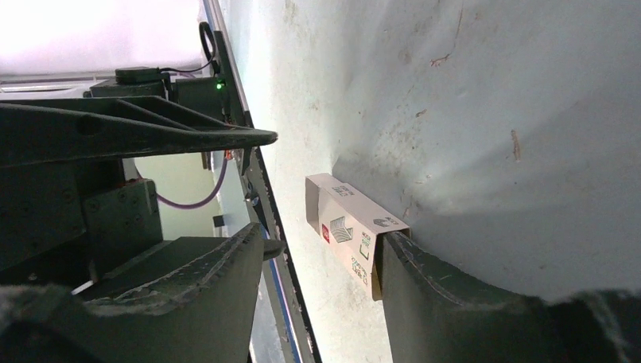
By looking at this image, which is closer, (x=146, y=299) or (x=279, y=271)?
(x=146, y=299)

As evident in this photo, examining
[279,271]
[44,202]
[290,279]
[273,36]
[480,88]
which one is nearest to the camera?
[480,88]

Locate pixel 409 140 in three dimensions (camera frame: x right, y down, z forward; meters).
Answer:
(0.032, -0.015, 0.124)

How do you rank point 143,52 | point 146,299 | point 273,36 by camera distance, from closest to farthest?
point 146,299 → point 273,36 → point 143,52

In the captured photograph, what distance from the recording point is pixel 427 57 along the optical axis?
0.109 metres

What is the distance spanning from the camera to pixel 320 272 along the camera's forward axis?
240 mm

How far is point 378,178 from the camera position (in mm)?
149

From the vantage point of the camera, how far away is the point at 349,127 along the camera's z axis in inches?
6.54

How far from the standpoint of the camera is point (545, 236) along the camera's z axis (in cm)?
8.1

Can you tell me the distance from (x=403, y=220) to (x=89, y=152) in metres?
0.126

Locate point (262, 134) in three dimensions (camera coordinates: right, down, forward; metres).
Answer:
(-0.029, -0.023, 0.168)

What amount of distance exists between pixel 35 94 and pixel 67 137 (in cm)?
75.6

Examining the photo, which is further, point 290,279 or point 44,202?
point 290,279

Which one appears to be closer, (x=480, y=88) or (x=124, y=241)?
(x=480, y=88)

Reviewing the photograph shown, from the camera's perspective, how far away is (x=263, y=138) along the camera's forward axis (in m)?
0.169

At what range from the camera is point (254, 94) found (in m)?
0.340

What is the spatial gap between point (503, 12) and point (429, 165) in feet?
0.161

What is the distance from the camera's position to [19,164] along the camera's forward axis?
117mm

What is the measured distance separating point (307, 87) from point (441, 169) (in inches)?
4.74

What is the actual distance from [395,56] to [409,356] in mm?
98

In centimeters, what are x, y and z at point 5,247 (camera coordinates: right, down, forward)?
(-11.8, 2.4, 12.6)

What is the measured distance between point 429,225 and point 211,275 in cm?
7.5

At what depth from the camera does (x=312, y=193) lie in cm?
18.2
